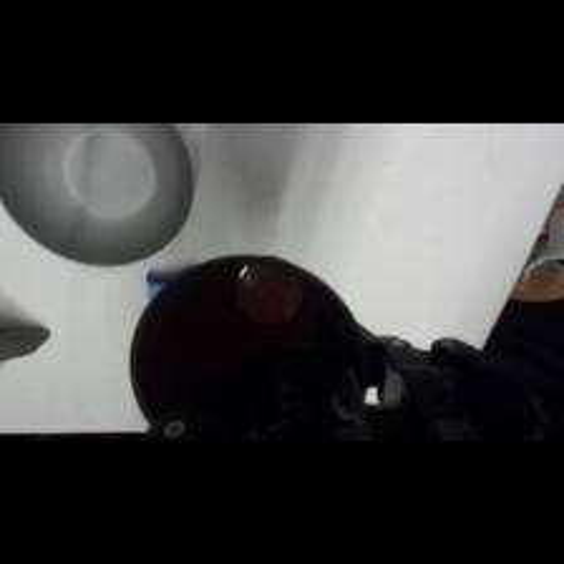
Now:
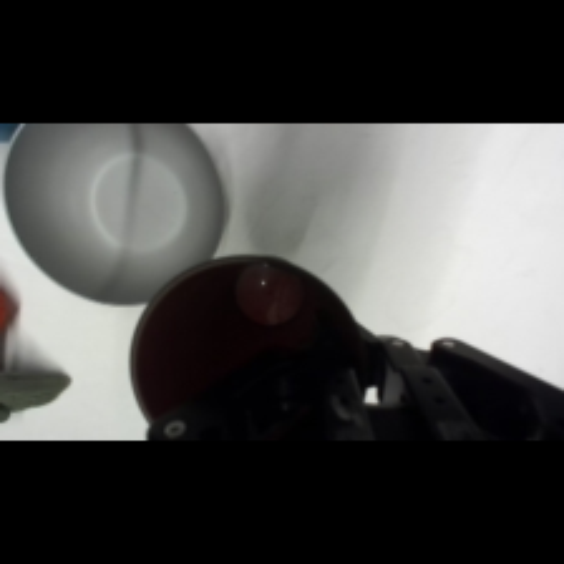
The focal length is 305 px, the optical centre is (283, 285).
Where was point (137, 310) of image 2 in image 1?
[111, 270]
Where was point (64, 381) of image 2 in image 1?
[44, 334]
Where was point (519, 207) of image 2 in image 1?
[427, 191]
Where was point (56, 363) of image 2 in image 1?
[35, 317]
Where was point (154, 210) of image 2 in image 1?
[126, 180]
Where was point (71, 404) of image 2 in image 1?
[51, 352]
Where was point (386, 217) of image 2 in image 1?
[326, 195]
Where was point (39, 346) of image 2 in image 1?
[16, 301]
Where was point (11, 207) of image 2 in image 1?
out of view
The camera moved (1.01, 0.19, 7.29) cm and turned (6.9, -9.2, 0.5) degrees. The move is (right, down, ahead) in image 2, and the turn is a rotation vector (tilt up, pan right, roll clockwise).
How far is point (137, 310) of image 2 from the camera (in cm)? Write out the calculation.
In image 1: (111, 270)
Lens distortion: small
Without the rotation = (111, 270) rotated by (-6.9, 9.2, -0.5) degrees = (171, 308)
Disparity in x = 171 - 137 = 34 px
Pixels from centre = 171 - 283 = -112 px
Depth = (focal length × move right - pixels from centre × move ahead) / disparity = (305 × 1.01 - (-112) × 7.29) / 34 = (308.05 - (-816.48)) / 34 = 1124.53 / 34 = 33.1 cm
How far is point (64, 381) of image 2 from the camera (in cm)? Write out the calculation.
In image 1: (44, 334)
Lens distortion: small
Without the rotation = (44, 334) rotated by (-6.9, 9.2, -0.5) degrees = (111, 367)
Disparity in x = 111 - 64 = 47 px
Pixels from centre = 111 - 283 = -172 px
Depth = (focal length × move right - pixels from centre × move ahead) / disparity = (305 × 1.01 - (-172) × 7.29) / 47 = (308.05 - (-1253.88)) / 47 = 1561.93 / 47 = 33.2 cm
